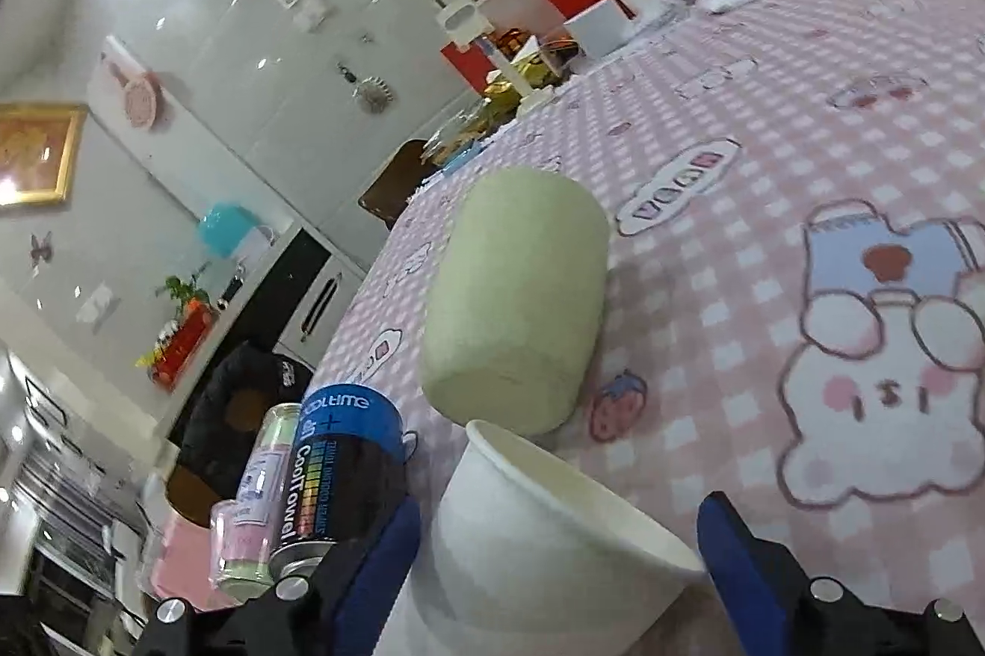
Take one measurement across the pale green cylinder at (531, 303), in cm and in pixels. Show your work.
True size: about 7.1 cm
Opposite edges: (433, 284), (601, 317)
Size in the image = sqrt((601 - 433)^2 + (317 - 284)^2) = 171 px
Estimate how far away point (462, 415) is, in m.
0.185
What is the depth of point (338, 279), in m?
1.440
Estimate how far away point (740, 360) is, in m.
0.159
